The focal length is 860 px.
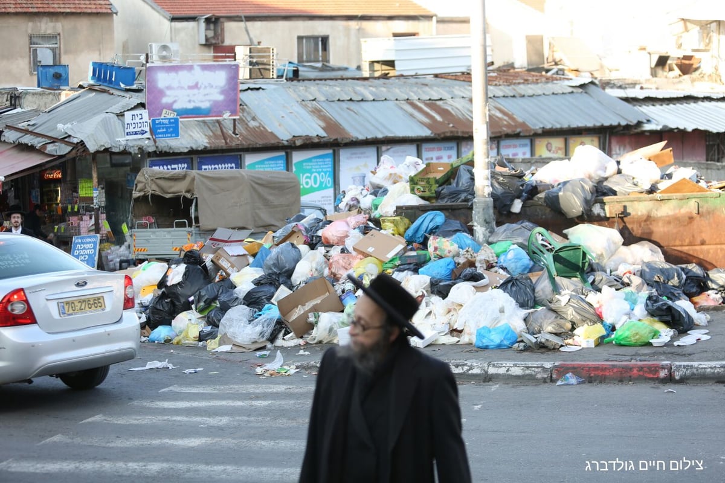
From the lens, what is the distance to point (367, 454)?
295 centimetres

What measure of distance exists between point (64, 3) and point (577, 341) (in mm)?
24973

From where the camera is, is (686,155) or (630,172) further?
(686,155)

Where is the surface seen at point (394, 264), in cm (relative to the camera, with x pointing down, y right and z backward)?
(31, 45, -1187)

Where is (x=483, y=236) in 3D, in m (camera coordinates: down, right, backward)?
(-0.07, 1.69, -12.04)

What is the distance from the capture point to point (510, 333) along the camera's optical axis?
9.91m

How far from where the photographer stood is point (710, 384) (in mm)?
8375

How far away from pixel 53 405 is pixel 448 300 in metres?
4.90

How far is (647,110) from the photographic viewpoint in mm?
27562

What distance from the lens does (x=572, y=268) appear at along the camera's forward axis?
11.3 metres

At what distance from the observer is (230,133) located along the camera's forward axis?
2106 cm

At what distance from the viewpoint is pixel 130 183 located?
65.8 feet

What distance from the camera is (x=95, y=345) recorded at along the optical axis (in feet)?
24.6

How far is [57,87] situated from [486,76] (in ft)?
55.6

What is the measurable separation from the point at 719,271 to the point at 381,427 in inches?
399

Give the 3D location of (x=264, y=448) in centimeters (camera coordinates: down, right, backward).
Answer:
(153, -72, -630)

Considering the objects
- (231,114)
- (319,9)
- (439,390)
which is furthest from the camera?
(319,9)

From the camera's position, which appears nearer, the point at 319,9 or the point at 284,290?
the point at 284,290

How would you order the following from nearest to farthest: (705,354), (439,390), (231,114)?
1. (439,390)
2. (705,354)
3. (231,114)

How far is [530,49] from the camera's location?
32.4 meters

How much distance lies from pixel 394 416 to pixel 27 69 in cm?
2972

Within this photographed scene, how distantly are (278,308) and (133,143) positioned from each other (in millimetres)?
9076
